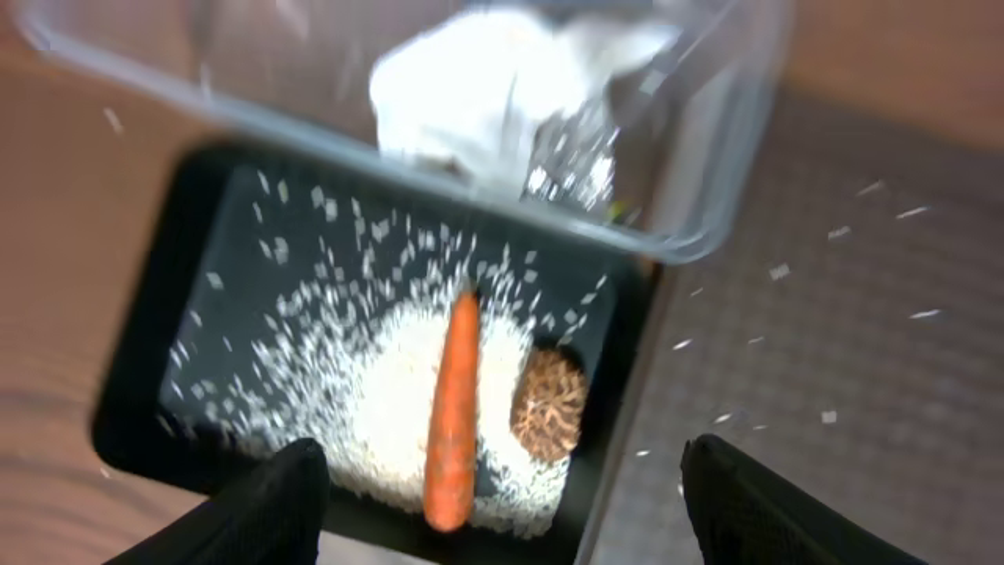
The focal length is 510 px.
Query: Need the orange carrot's length. Roughly is fine.
Result: It's 14 centimeters long.
Query: How far into the scene is the crumpled white napkin, counting from the camera? Roughly is fine.
Result: That's 29 centimeters.
Query: Please report the distance between the lens and the orange carrot. Roughly is fine.
Result: About 29 centimeters from the camera.
Query: Determine whether the orange carrot is wider than 4 centimeters.
Result: no
